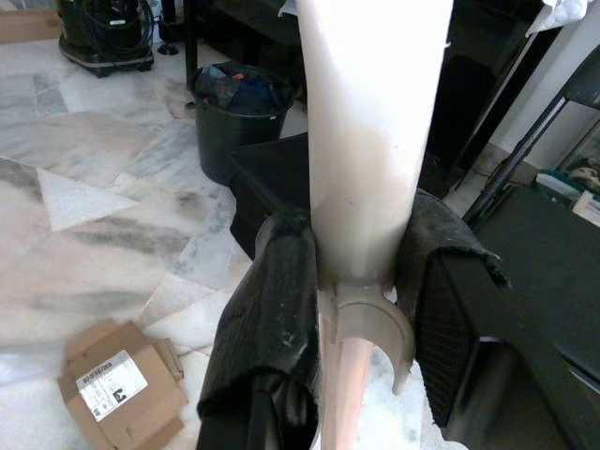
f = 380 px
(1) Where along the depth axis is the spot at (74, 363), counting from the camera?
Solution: 0.696 m
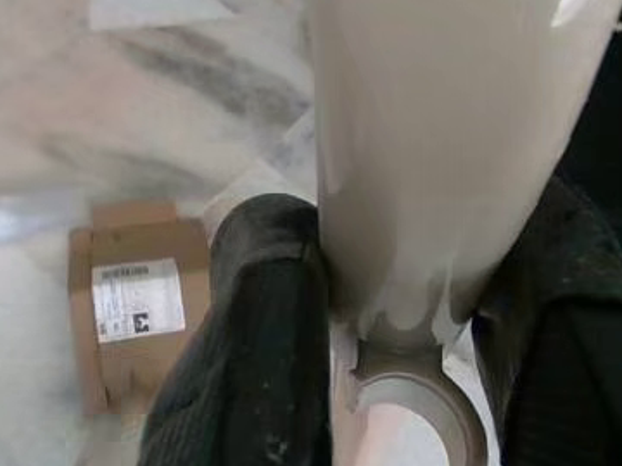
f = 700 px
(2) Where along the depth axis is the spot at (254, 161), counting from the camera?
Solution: 0.929 m
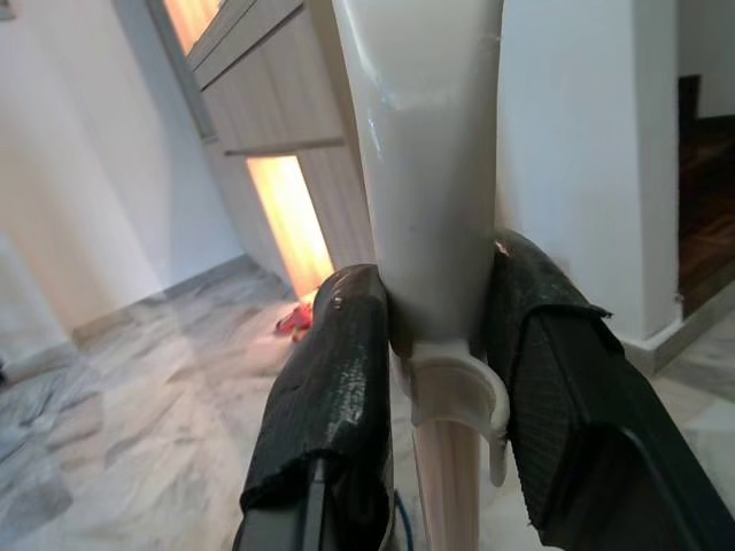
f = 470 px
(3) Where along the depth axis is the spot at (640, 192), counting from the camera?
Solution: 1.042 m
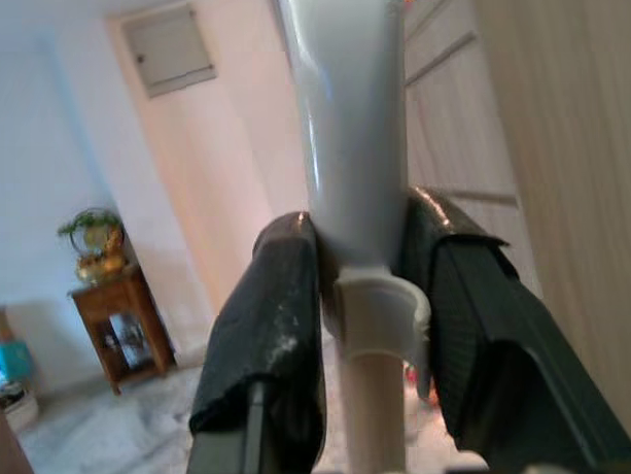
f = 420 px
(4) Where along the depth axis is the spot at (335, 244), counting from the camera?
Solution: 0.080 m
